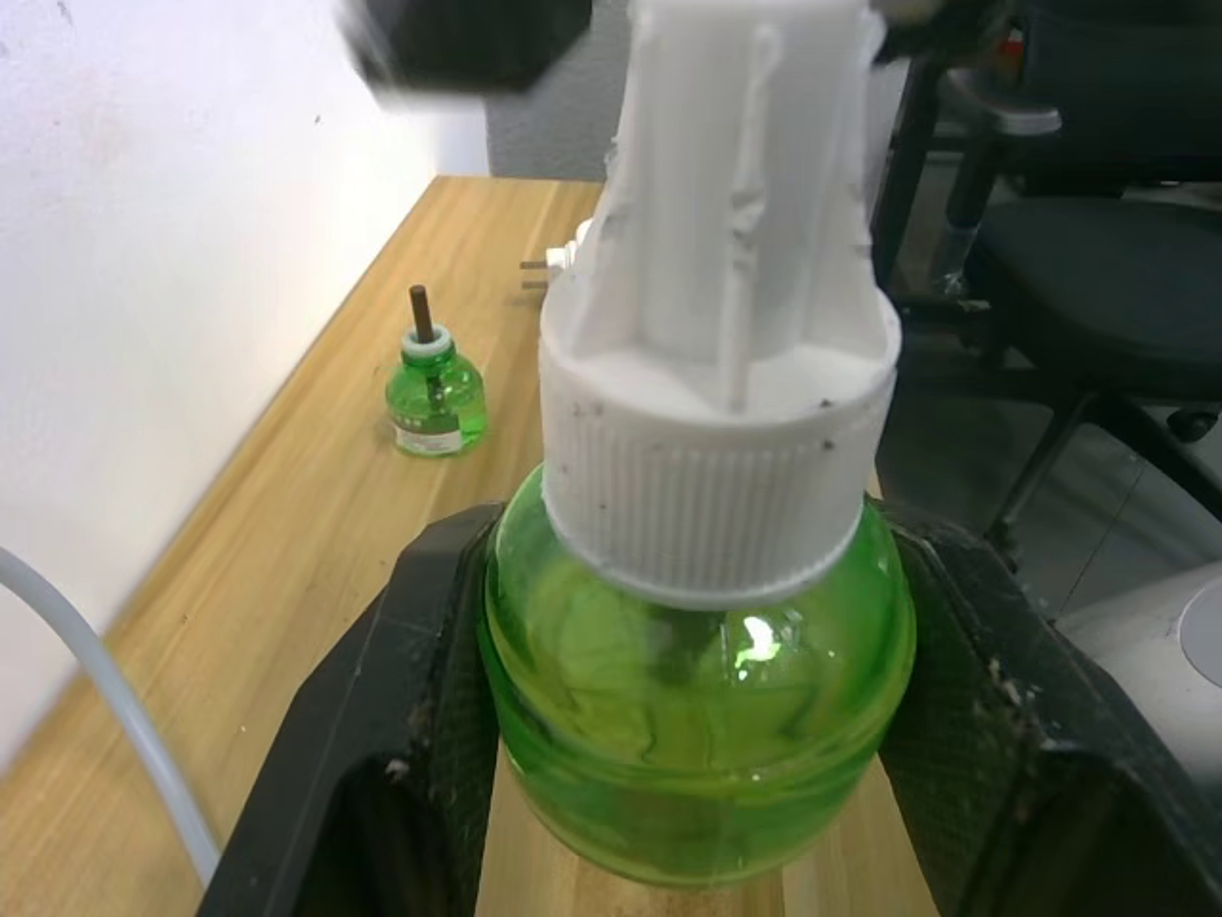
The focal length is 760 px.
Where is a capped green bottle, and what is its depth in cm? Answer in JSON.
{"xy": [697, 650], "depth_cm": 6.2}
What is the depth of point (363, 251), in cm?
44.9
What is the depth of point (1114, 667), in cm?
29.5
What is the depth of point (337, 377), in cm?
37.2
